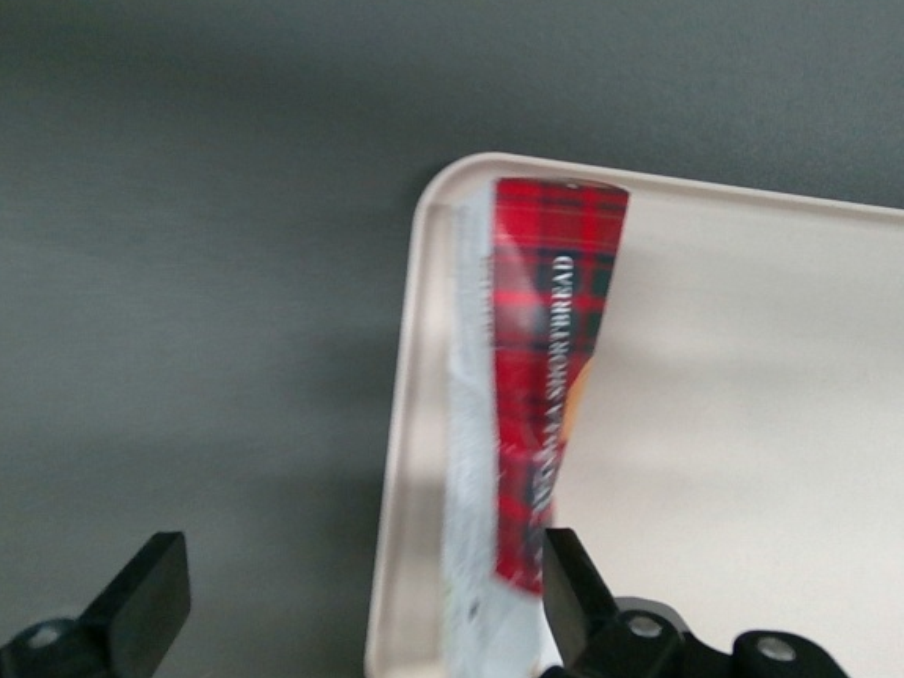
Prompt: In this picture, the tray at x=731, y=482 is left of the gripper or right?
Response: right

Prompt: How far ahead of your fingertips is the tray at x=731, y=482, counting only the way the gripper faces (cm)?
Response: 13.4

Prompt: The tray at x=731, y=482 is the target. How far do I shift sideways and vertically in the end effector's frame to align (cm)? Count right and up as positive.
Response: (17.6, -4.1)

